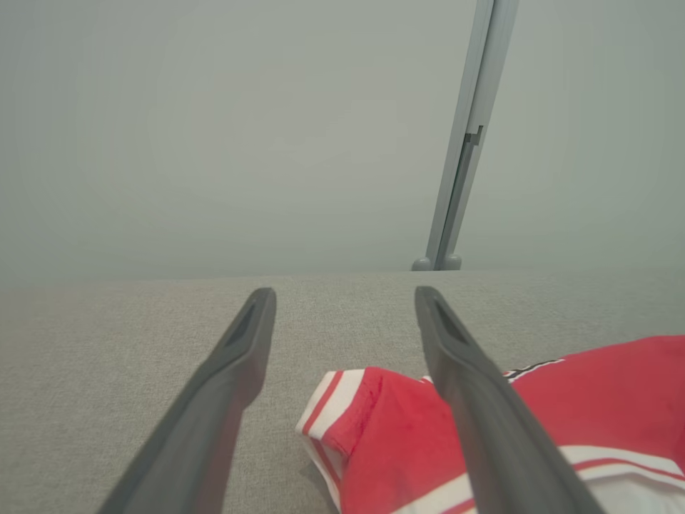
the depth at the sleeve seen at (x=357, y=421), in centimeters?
16.1 centimeters
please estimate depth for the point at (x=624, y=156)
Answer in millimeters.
717 millimeters
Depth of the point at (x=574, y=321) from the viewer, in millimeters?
333 millimeters
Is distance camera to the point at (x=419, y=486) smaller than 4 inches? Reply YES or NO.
NO
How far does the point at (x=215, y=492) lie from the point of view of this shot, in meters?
0.063 meters
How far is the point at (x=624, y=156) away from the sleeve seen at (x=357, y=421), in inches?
33.8 inches
